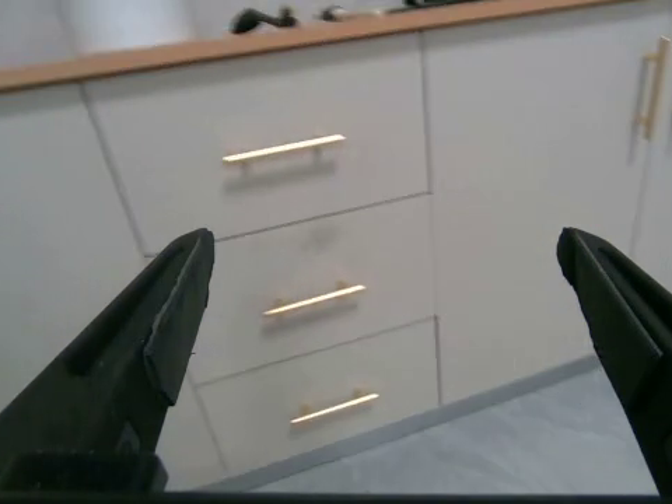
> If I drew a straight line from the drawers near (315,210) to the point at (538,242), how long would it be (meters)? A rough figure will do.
Looks like 0.40 m.
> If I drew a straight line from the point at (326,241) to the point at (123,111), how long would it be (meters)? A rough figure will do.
Looks like 0.29 m.
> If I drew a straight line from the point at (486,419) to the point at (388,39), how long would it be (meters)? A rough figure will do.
Looks like 0.73 m.
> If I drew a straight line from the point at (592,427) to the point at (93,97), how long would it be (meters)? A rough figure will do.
Looks like 0.97 m.
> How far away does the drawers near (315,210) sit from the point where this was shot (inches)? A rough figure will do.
Roughly 24 in from the viewpoint.
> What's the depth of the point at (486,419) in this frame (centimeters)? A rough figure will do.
Its depth is about 90 cm.
